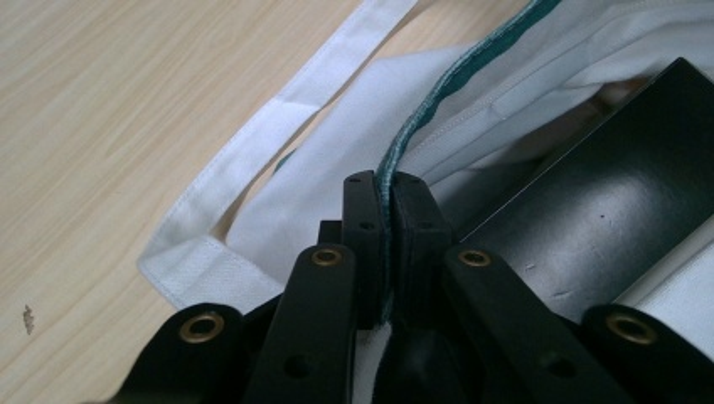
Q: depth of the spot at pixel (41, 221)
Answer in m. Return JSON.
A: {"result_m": 0.216}
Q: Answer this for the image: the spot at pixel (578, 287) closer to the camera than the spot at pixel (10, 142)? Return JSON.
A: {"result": true}
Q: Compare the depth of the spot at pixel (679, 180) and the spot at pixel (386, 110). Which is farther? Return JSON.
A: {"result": "spot at pixel (386, 110)"}
